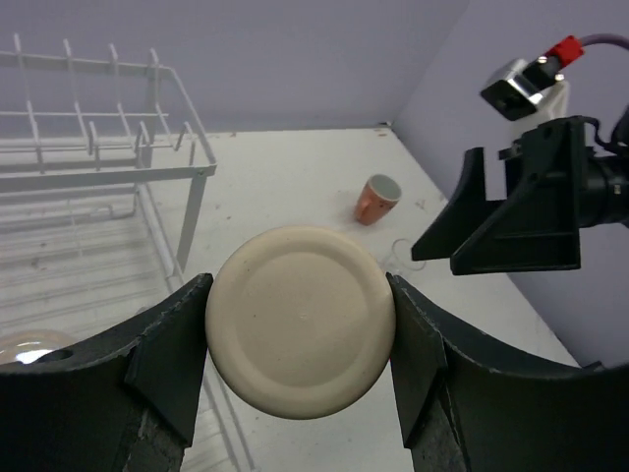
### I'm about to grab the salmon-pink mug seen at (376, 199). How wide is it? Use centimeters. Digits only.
6.0

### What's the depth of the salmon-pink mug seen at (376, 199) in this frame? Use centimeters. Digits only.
67.0

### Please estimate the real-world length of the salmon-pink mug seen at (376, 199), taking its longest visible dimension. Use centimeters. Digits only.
10.2

